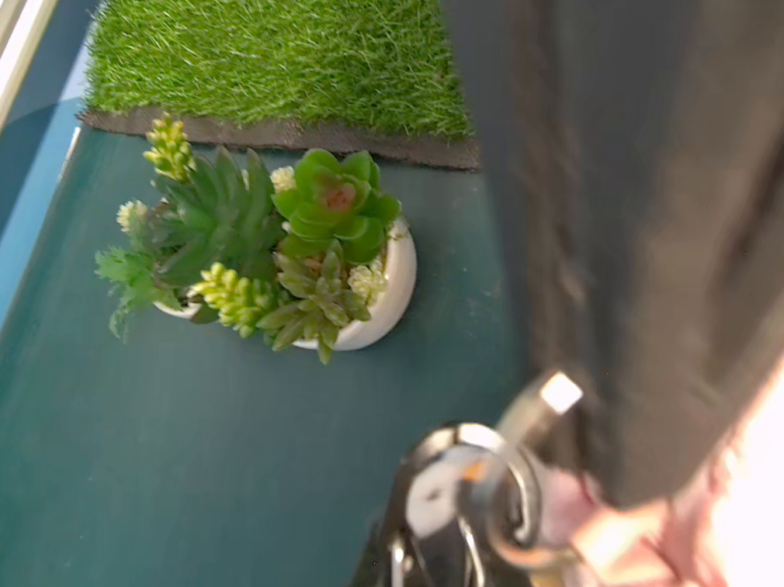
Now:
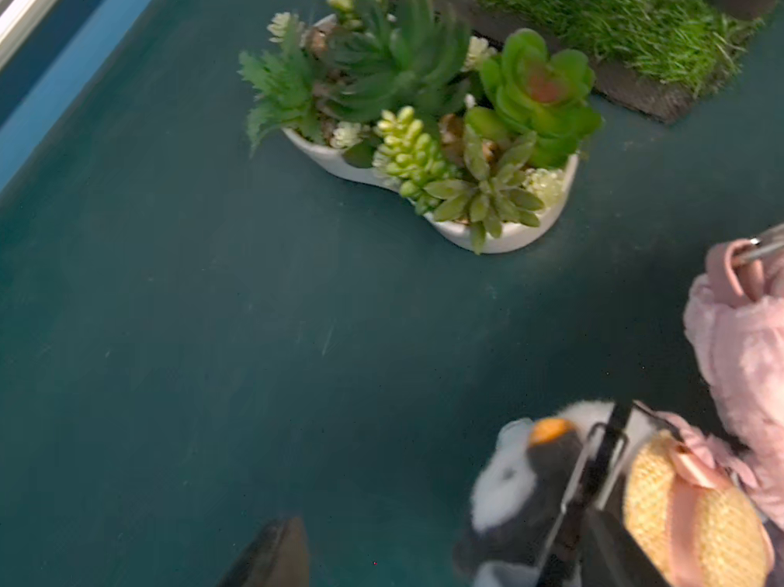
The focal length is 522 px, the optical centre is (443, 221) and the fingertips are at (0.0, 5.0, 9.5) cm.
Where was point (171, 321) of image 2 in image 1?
[115, 513]
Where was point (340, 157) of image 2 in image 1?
[196, 315]
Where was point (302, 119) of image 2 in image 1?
[159, 293]
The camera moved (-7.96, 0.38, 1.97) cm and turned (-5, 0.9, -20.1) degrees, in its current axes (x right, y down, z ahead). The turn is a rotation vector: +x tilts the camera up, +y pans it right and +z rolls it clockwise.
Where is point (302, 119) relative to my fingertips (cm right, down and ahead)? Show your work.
Same point in image 1: (159, 293)
Lens distortion: small
Without the rotation = (159, 293) rotated by (5, -0.9, 20.1) degrees = (149, 144)
Shift in x = 149 − 302 = -153 px
Pixels from centre = 149 − 443 = -294 px
Depth = (focal length × move right − pixels from centre × move ahead) / shift = (522 × (-7.96) − (-294) × 1.97) / (-153) = (-4155.12 − (-579.18)) / (-153) = -3575.94 / (-153) = 23.4 cm
Right of the camera ≈ -6.3 cm
Down from the camera ≈ -4.3 cm
From the fingertips = (right, down, depth) − fingertips = (-6.3, -4.3, 23.4) − (0.0, 5.0, 9.5) = (-6.3, -9.3, 13.9) cm
Between the fingers? no
